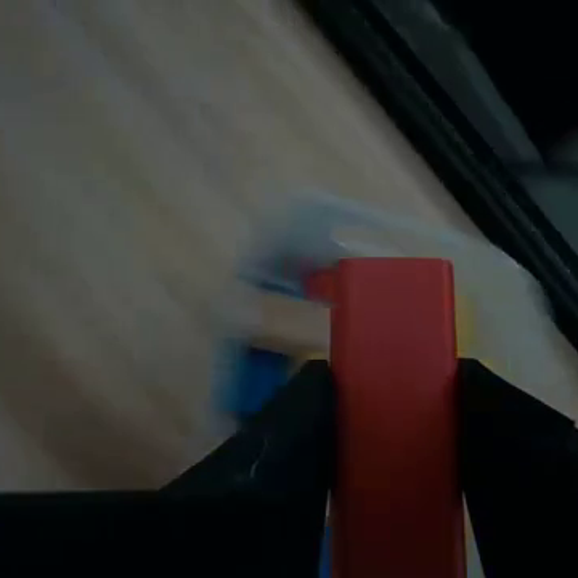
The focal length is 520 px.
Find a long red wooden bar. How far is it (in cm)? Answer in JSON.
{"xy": [395, 411], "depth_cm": 9.0}
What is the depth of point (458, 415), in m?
0.09
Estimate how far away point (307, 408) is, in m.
0.08
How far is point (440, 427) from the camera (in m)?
0.09
